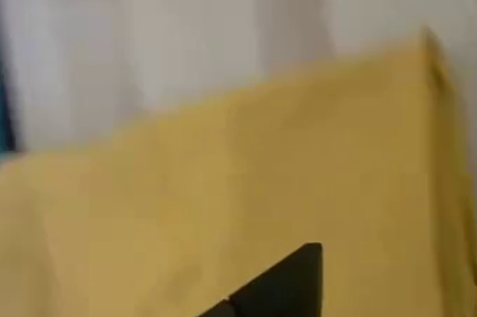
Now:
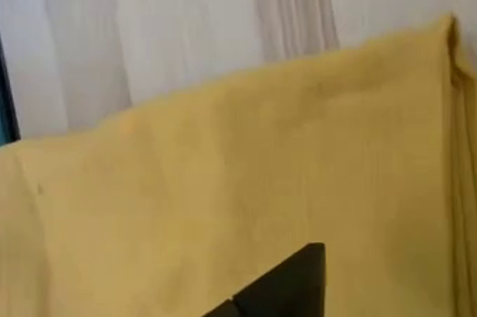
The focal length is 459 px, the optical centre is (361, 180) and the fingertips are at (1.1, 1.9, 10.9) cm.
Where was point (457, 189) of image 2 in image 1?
[441, 188]
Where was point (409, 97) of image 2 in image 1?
[397, 106]
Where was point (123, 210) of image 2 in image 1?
[133, 215]
